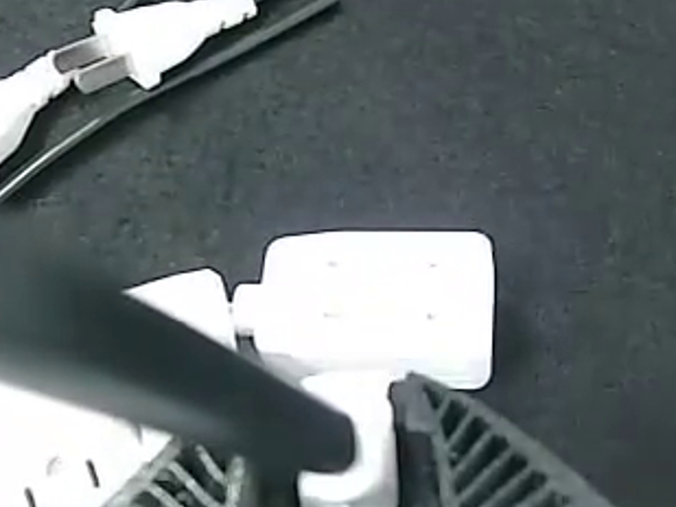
| measured depth of the spot at pixel <604, 173> | 9.4 in |
| distant one of the spot at pixel <12, 97>, the spot at pixel <381, 366> | The spot at pixel <12, 97> |
| deeper of the spot at pixel <653, 494> and the spot at pixel <204, 175> | The spot at pixel <204, 175> |
| the spot at pixel <558, 3> range from camera | 10.5 in |
